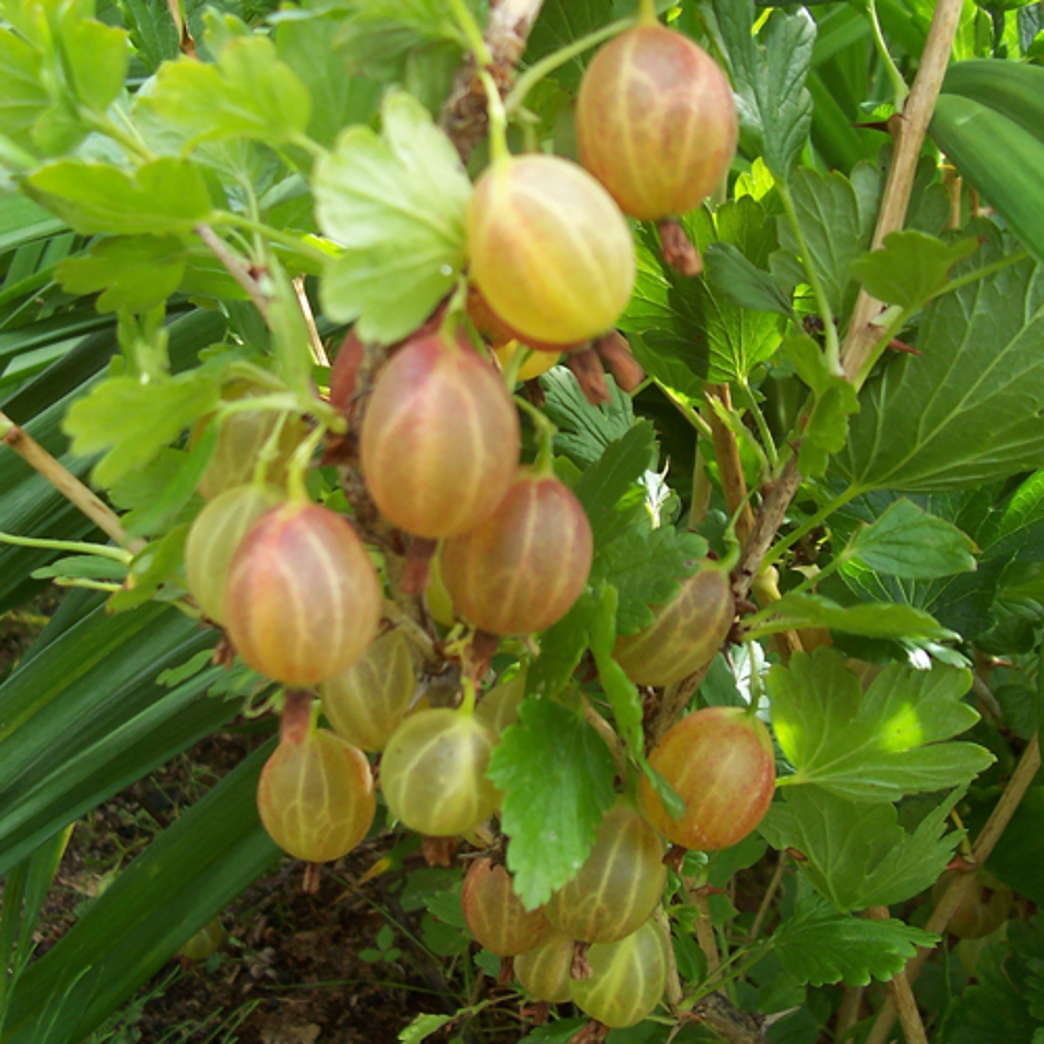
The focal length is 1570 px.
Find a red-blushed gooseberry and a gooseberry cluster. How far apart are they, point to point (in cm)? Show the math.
Red-blushed gooseberry: pixel (439, 439), depth ≈ 18.3 cm
Gooseberry cluster: pixel (487, 550), depth ≈ 20.4 cm
Difference in the image plane ≈ 1.4 cm
Depth difference = 20.4 − 18.3 = 2.1 cm
Straight-line distance = √(difference in the image plane² + depth difference²) = √(1.4² + 2.1²) = 2.5 cm
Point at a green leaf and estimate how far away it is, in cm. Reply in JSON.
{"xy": [391, 220], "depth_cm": 18.2}
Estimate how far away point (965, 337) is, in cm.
26.4
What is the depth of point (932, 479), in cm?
27.7
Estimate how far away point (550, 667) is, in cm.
23.7
